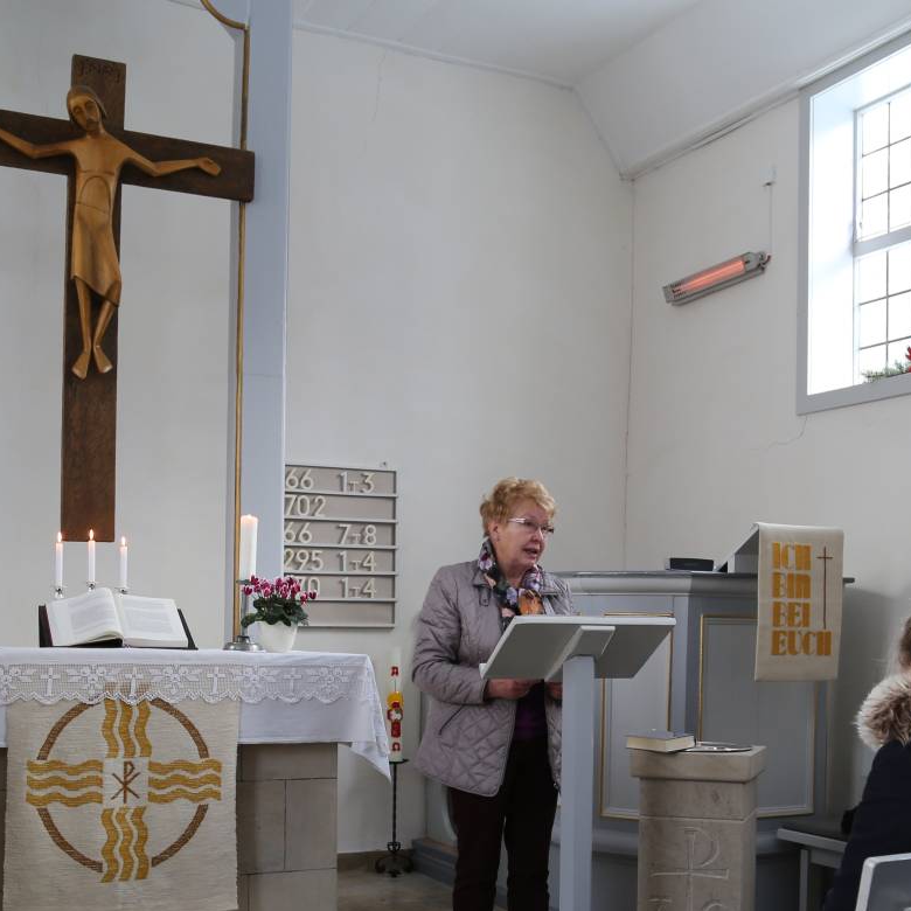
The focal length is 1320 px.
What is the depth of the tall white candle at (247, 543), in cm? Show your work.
Edges: (249, 514), (246, 580)
Real size ≈ 22.4 cm
Apparent size = √((249 - 246)² + (580 - 514)²) = 66 px
Distance from the camera = focal length · real size / apparent size = 1320 · 22.4 / 66 = 448.0 cm
